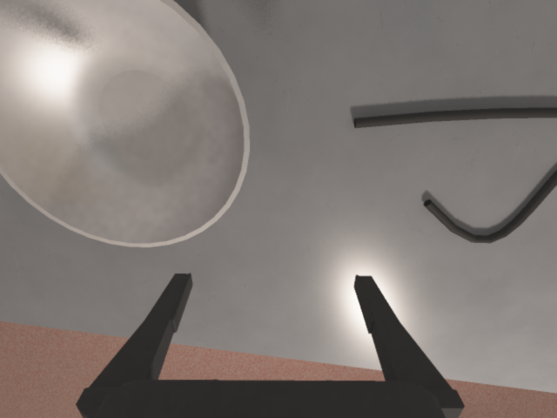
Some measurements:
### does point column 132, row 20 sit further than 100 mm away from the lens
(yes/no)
Yes

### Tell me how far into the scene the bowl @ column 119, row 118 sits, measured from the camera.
19.7 cm

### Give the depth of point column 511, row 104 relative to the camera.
19.8 cm

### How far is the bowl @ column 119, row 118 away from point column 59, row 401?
237.0 cm

